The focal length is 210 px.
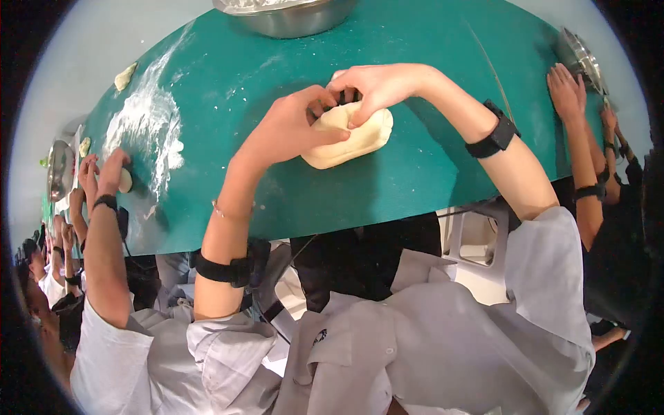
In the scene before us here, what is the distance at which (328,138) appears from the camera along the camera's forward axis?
24.5 cm

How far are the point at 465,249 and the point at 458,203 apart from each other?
79.8 cm

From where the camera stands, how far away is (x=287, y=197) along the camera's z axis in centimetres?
30.4

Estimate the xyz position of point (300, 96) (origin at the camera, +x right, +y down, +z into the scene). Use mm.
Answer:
(-40, -126, 228)

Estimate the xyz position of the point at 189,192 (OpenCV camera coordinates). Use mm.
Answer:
(-258, -19, 318)

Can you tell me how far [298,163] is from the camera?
11.96 inches

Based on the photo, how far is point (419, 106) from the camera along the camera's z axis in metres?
0.301

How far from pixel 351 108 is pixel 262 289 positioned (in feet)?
2.013

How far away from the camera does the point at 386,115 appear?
0.256 meters

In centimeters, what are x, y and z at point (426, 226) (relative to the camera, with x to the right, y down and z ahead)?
(21.8, 5.6, 47.0)

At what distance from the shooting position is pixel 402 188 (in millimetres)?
307

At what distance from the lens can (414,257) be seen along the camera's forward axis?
0.408 m

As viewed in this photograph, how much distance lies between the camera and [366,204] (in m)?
0.308

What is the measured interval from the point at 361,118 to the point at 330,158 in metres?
0.062

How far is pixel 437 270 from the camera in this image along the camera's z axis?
38.5cm
